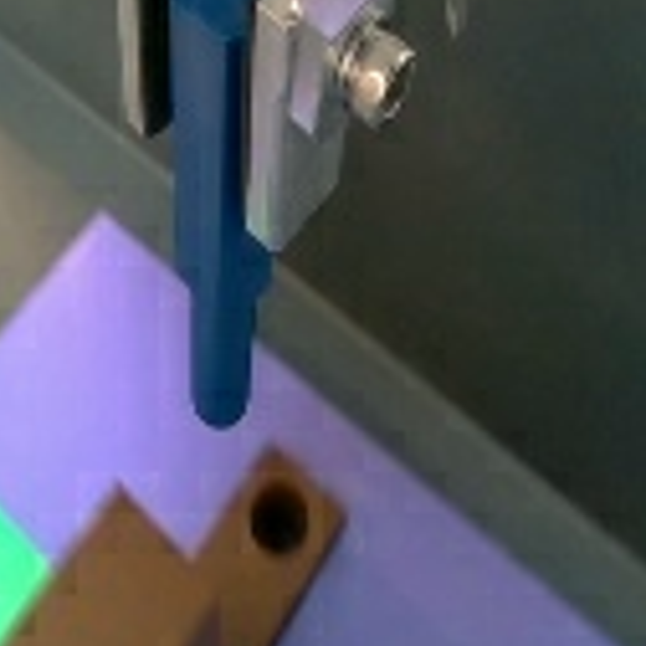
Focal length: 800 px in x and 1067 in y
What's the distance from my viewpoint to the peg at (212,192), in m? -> 0.145
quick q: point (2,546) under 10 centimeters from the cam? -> nope
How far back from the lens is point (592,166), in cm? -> 27.9
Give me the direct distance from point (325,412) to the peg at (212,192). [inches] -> 5.6
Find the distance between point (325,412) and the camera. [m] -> 0.281
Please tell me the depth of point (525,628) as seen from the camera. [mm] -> 255
